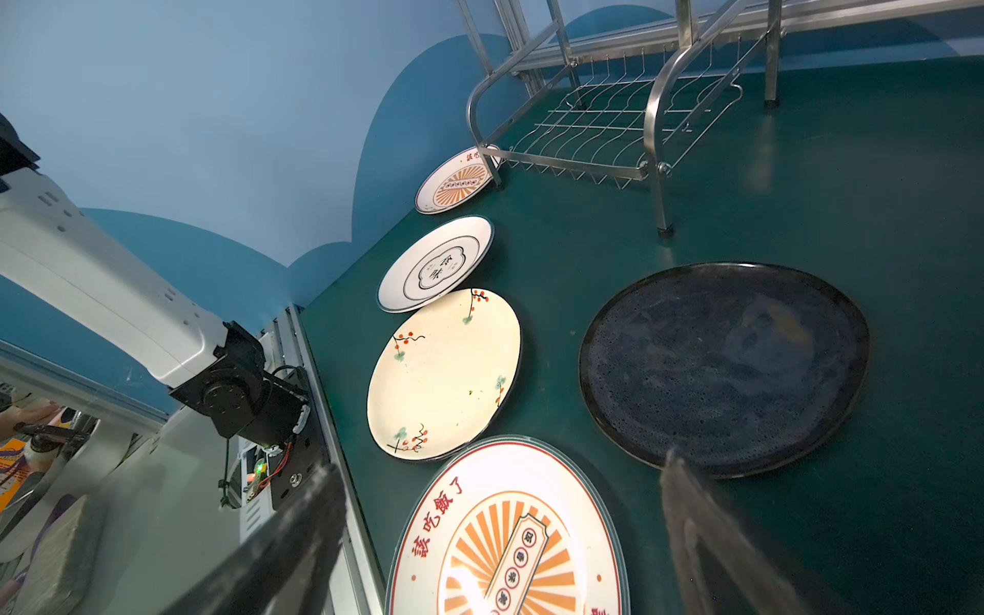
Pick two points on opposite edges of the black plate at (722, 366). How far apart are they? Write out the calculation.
Physical size ≈ 17.0 cm
Edges: (724, 263), (724, 477)
Size in pixels = 477 - 263 = 214 px
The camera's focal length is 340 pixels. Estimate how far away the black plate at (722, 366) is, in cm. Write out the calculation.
Distance = focal length · physical size / size in pixels = 340 · 17.0 / 214 = 27.0 cm
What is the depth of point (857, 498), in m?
0.20
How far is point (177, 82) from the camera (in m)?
0.52
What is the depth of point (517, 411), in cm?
33.1
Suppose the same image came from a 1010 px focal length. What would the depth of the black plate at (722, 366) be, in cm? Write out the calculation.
Distance = focal length · physical size / size in pixels = 1010 · 17.0 / 214 = 80.2 cm
